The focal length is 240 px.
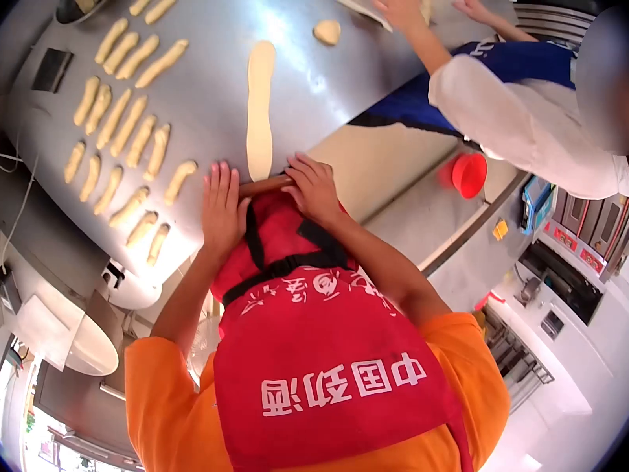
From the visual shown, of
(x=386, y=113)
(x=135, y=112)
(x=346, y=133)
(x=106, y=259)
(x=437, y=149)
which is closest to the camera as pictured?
(x=135, y=112)

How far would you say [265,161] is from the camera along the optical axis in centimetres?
48.2

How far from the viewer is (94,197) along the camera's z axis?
0.372 meters

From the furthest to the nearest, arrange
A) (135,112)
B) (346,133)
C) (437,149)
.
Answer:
(437,149) → (346,133) → (135,112)

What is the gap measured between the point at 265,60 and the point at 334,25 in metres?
0.169

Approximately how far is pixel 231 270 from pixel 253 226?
0.106 m

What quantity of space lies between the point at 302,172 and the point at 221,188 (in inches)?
6.62

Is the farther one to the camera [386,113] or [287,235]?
[386,113]

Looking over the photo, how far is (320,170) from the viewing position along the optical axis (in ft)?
1.609

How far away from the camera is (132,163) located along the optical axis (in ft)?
1.251

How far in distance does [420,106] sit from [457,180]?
3.546 ft

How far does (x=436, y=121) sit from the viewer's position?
56.4cm

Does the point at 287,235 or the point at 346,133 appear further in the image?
the point at 346,133

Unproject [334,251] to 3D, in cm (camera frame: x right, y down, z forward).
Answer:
(3.9, 3.0, 46.9)

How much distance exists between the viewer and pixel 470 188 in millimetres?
1372

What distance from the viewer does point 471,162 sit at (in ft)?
4.514

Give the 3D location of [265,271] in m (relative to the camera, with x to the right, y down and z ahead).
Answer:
(-0.085, 0.062, 0.415)

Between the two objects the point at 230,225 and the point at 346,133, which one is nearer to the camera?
the point at 230,225

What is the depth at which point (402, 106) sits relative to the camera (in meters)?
0.581

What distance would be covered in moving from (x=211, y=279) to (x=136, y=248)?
0.235m

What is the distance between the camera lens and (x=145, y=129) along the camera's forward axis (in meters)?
0.350

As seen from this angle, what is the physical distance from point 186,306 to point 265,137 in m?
0.374

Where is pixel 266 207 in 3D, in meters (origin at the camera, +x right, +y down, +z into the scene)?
(-0.119, -0.071, 0.585)
